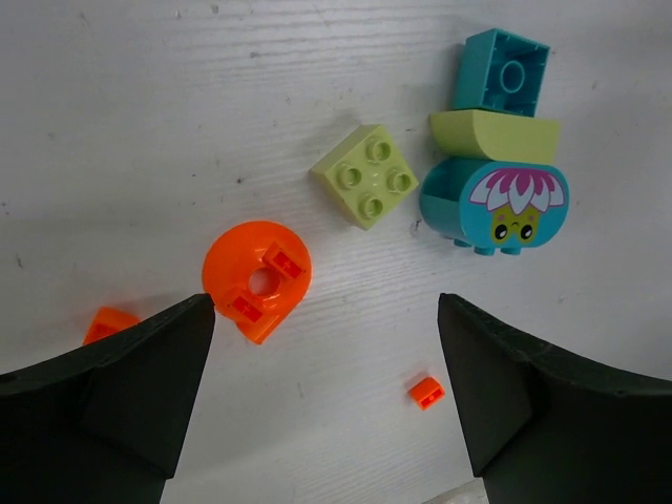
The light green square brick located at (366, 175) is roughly 32 mm across.
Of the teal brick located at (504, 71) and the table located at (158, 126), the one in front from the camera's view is the table.
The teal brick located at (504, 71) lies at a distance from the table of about 147 mm.
